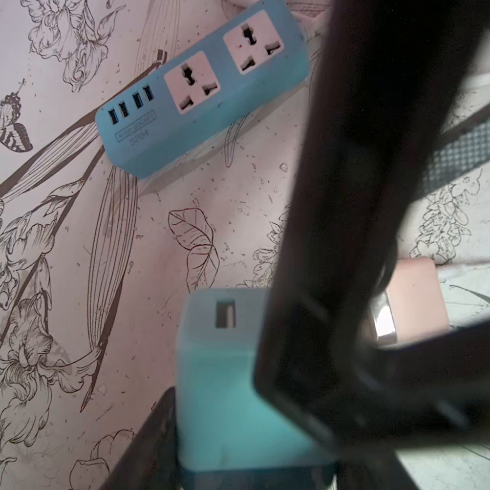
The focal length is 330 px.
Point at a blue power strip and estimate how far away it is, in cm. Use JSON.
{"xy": [248, 61], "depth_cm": 22.4}
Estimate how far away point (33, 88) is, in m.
0.302
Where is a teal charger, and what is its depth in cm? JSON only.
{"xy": [248, 454], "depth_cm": 7.6}
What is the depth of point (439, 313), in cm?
18.3
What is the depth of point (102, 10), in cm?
29.7
